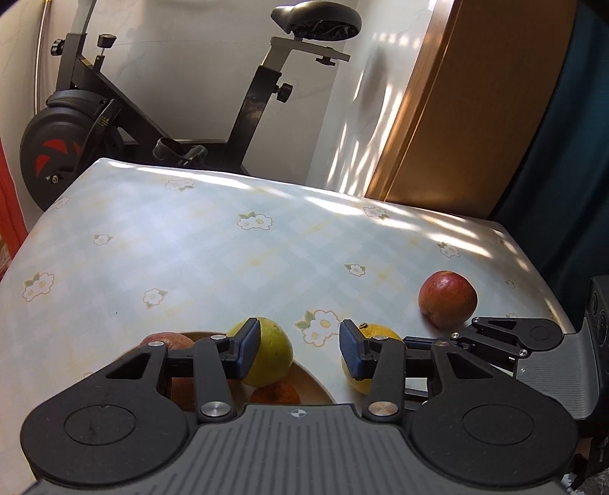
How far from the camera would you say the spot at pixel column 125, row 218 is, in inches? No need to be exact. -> ~12 inches
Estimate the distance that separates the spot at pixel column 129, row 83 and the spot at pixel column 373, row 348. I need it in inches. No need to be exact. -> ~44 inches
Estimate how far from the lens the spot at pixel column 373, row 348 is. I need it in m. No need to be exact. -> ~0.11 metres
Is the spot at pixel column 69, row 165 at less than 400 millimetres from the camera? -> nope
